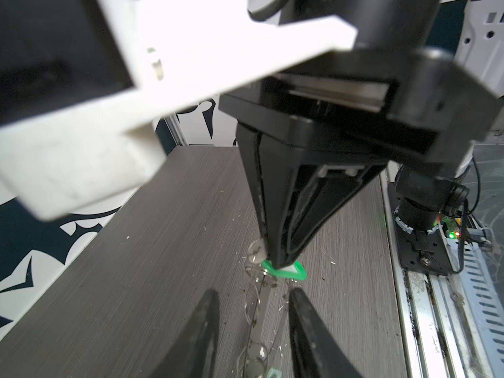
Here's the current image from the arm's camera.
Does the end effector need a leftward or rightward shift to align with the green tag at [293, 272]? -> right
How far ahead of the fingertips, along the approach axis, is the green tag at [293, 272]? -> 0.038 metres
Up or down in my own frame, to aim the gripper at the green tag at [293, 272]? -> down
